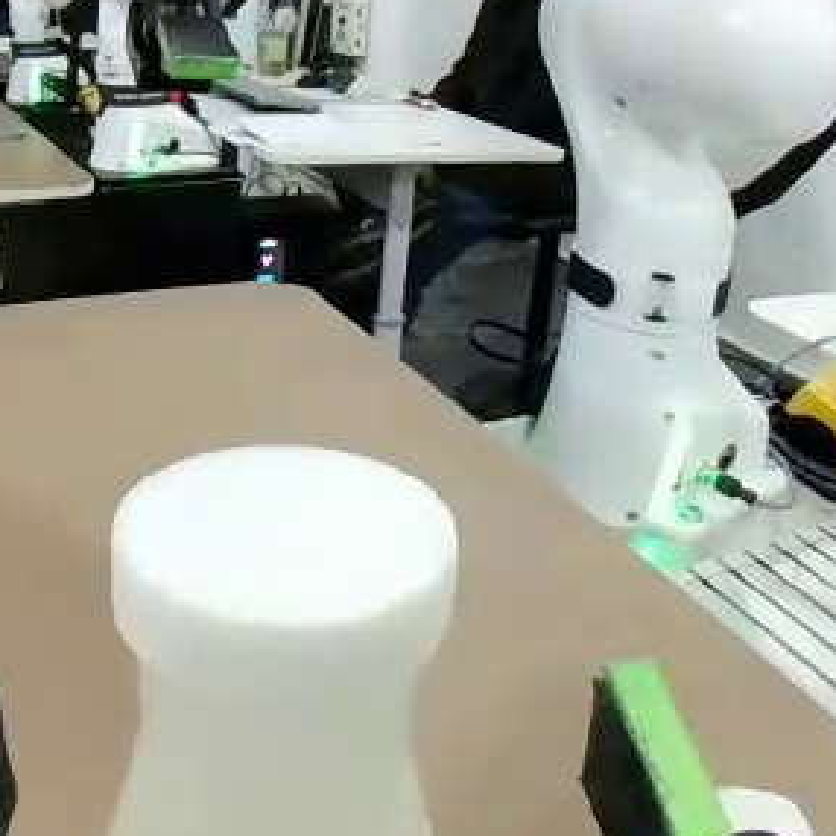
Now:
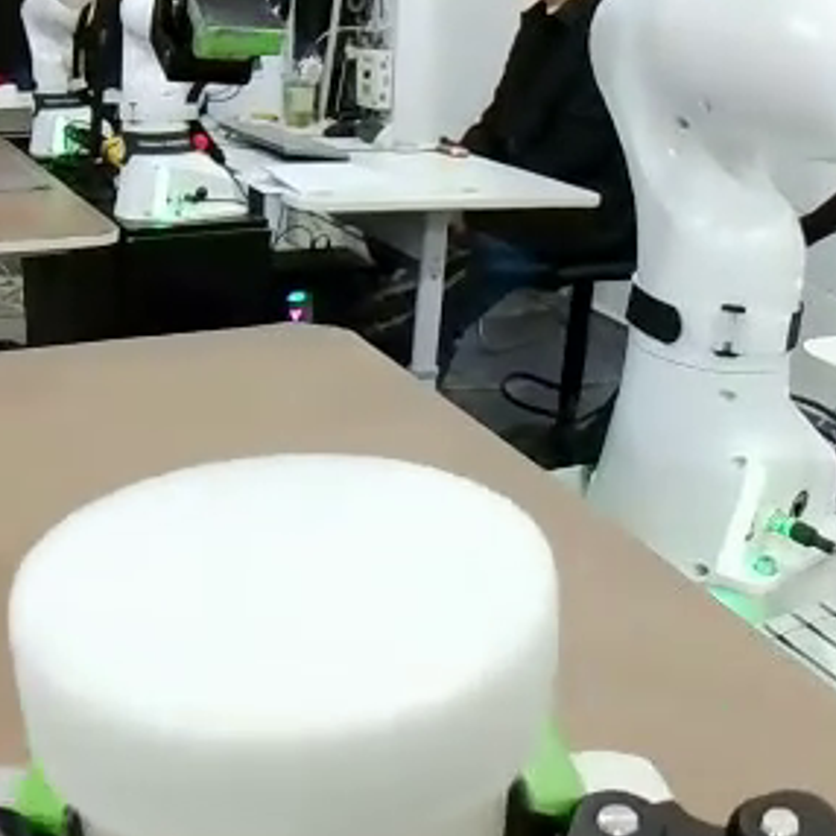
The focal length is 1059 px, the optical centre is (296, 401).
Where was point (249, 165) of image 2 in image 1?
[222, 116]
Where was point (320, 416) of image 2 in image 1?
[277, 372]
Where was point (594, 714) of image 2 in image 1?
[506, 642]
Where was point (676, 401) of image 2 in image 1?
[609, 360]
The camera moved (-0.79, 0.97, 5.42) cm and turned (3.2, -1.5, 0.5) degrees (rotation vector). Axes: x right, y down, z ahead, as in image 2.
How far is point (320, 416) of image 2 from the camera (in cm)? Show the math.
In image 1: (277, 372)
Lens distortion: small
With the camera's turn undone = (277, 372) rotated by (-3.2, 1.5, -0.5) degrees = (305, 431)
Shift in x = 305 - 320 = -15 px
Pixels from centre = 305 - 296 = 9 px
Depth = (focal length × move right - pixels from centre × move ahead) / shift = (1059 × (-0.79) - 9 × 5.42) / (-15) = (-836.61 - 48.78) / (-15) = -885.39 / (-15) = 59.0 cm
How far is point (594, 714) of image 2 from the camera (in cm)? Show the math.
In image 1: (506, 642)
Lens distortion: too large to triangulate
Estimated depth ≈ 33.8 cm
